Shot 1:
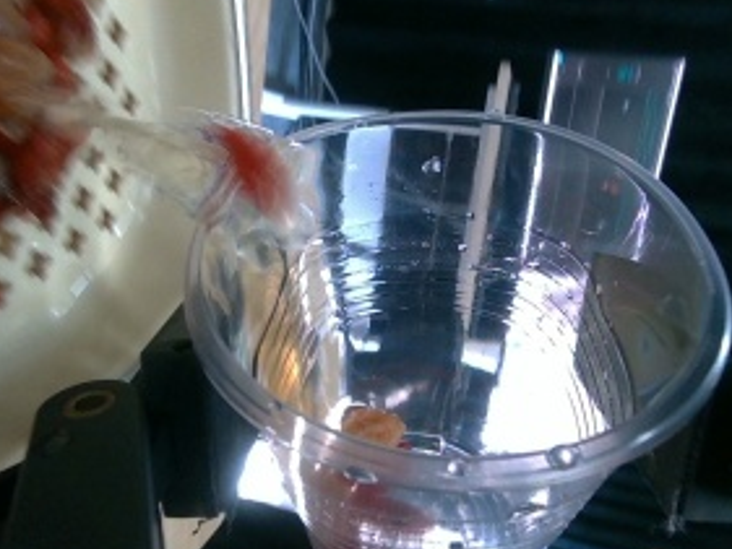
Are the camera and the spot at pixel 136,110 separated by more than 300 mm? no
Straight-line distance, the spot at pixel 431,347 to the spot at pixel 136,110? 107 mm
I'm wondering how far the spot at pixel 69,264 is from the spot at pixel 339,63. 2112 mm
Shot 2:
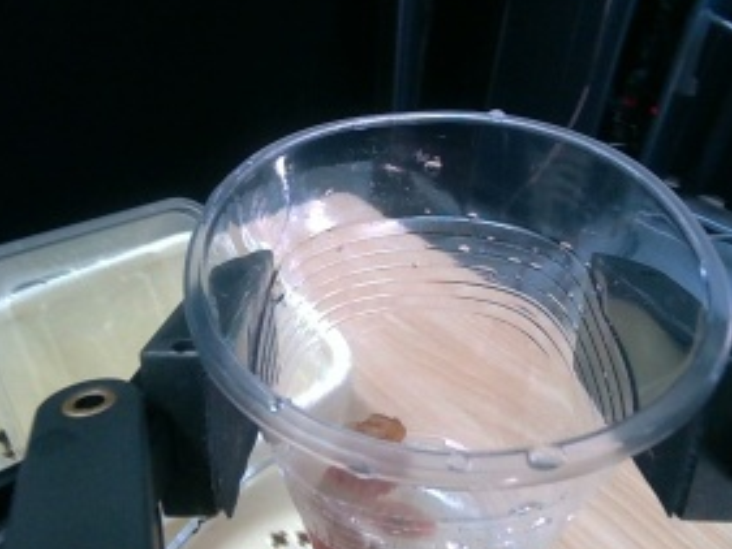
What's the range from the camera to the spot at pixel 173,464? 77 mm
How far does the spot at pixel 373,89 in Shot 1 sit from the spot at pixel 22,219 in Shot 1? 2076 mm
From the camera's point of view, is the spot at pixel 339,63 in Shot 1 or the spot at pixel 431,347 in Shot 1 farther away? the spot at pixel 339,63 in Shot 1
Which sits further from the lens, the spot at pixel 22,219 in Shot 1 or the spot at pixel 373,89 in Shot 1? the spot at pixel 373,89 in Shot 1
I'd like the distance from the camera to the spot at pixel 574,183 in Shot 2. 110 mm
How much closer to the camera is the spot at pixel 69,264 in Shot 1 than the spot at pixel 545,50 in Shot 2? 1156 mm
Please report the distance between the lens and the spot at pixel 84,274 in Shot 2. 310 mm
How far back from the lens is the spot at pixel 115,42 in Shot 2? 1186 mm
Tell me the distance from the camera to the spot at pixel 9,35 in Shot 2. 1070 mm
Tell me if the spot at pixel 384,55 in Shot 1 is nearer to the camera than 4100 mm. yes
